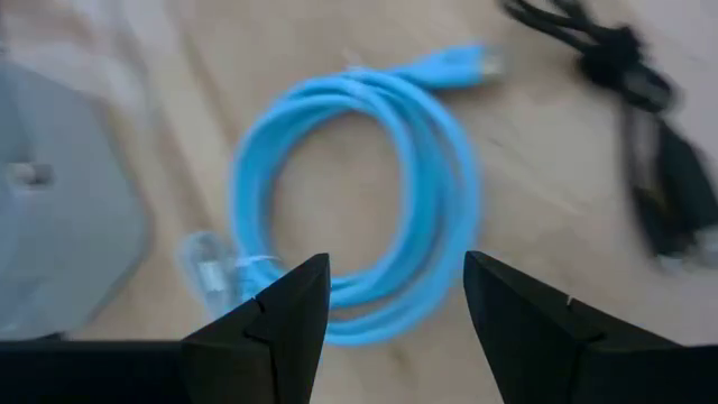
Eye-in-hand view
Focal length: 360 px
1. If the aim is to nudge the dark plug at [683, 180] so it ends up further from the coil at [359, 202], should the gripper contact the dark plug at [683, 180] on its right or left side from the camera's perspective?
Left
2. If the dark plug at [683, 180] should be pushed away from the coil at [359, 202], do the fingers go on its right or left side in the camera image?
Left
